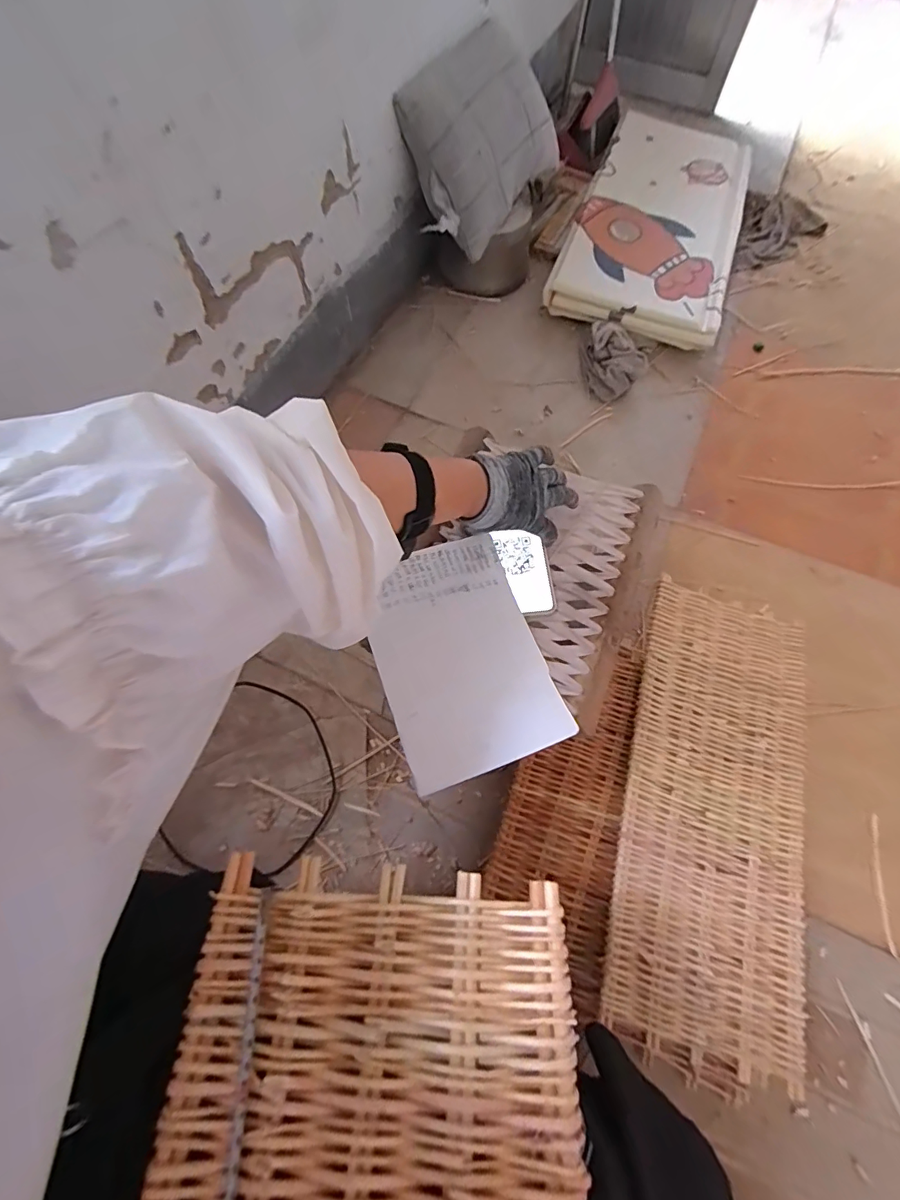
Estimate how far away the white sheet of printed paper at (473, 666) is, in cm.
51.1
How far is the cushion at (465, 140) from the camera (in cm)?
101.4
